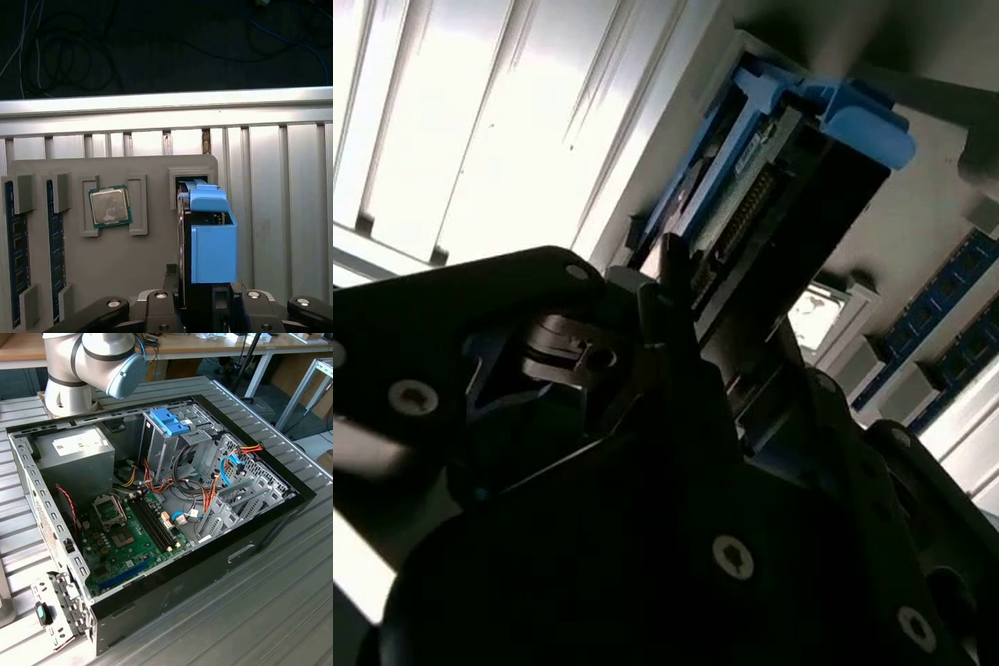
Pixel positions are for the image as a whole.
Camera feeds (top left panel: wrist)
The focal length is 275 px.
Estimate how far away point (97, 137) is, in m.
0.277
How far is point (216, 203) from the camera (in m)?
0.118
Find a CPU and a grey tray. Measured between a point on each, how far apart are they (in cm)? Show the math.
CPU: at (111, 206), depth ≈ 25.8 cm
Grey tray: at (147, 257), depth ≈ 27.3 cm
Gap across the image ≈ 6.2 cm
Depth gap = 27.3 − 25.8 = 1.5 cm
Total distance = √(gap across the image² + depth gap²) = √(6.2² + 1.5²) = 6.4 cm
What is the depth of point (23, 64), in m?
1.088
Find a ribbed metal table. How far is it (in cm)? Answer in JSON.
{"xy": [313, 209], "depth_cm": 28.6}
